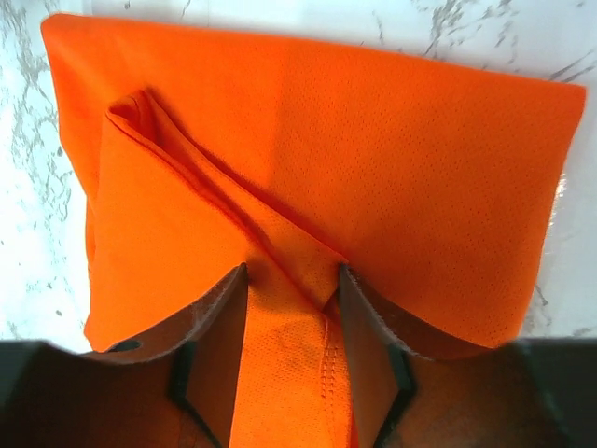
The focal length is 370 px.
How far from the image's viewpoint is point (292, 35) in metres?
0.142

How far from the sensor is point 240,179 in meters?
0.147

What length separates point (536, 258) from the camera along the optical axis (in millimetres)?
110

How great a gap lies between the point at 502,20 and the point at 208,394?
0.435 feet

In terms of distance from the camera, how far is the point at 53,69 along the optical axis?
17.8 cm

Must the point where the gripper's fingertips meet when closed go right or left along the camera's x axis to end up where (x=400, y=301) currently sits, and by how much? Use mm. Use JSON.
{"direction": "right", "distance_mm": 39}

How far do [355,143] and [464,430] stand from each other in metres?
0.097

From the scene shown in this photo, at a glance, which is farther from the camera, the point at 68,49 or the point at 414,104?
the point at 68,49

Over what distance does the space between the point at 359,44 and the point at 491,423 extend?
126 millimetres

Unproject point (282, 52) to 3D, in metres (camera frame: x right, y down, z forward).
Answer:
(-0.005, -0.062, 0.131)

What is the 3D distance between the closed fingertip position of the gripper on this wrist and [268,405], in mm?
58

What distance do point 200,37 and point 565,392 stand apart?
6.24 inches

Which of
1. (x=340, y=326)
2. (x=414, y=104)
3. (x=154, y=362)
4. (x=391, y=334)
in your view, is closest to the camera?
(x=154, y=362)

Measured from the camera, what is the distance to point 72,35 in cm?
16.8

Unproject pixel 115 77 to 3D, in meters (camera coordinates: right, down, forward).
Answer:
(-0.084, -0.068, 0.166)

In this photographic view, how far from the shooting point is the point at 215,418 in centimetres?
8.9

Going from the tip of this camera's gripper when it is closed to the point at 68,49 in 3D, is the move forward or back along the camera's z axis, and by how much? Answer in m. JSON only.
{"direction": "forward", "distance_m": 0.021}

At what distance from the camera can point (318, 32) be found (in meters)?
0.137

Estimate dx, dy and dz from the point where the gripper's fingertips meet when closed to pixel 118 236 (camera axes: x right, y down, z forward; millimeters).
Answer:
(-84, -15, 27)

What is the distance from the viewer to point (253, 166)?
145 millimetres

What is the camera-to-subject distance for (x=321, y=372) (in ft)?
0.461

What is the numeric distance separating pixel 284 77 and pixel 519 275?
0.339ft

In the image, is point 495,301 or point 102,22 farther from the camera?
point 102,22

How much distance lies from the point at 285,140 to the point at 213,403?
9.2 centimetres

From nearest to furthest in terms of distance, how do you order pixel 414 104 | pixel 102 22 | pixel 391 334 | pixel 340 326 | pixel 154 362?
pixel 154 362 < pixel 391 334 < pixel 414 104 < pixel 340 326 < pixel 102 22

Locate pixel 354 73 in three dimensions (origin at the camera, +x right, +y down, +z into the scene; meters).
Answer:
(0.019, -0.051, 0.121)

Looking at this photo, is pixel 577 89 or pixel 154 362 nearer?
pixel 154 362
